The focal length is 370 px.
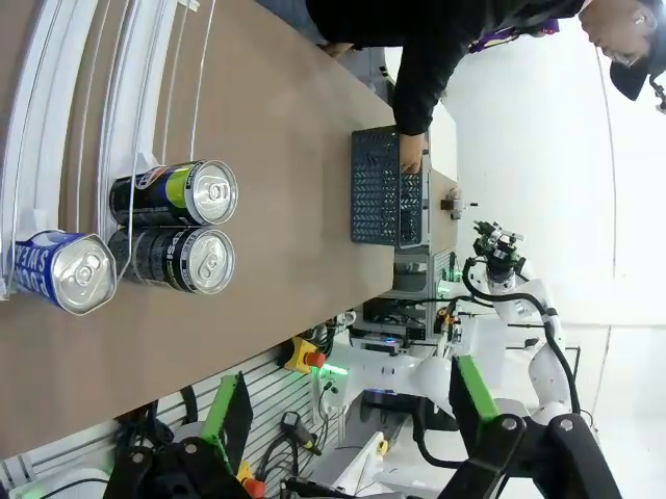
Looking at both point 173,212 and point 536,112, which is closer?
point 173,212

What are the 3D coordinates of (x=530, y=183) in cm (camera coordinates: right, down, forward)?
(221.2, -99.4, 394.1)

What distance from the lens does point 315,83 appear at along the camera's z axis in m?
0.725

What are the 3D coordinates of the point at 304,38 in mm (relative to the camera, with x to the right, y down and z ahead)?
(-74, -471, 672)

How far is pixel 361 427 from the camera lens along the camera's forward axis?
3.675m

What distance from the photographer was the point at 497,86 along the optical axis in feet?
13.055

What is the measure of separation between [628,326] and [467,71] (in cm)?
366.3

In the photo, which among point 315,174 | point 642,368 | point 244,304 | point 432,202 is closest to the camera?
point 244,304

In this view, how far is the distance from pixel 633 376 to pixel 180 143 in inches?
191.60

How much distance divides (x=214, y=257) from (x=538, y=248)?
14.362 ft

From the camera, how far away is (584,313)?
3.711 m

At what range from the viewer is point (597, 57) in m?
3.289

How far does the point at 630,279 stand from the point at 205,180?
461.5 cm

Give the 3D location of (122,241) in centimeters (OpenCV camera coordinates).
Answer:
(-21.6, -2.7, 32.9)

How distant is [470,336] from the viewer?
3.197 metres

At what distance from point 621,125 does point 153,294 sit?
4.837m

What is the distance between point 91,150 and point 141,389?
0.912ft

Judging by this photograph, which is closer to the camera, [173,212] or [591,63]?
[173,212]

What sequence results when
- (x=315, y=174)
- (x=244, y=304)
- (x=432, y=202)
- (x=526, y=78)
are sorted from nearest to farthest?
(x=244, y=304) < (x=315, y=174) < (x=432, y=202) < (x=526, y=78)

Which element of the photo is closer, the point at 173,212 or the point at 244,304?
the point at 173,212

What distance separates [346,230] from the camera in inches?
35.13

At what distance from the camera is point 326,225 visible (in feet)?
2.615

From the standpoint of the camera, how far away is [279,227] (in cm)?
64.4
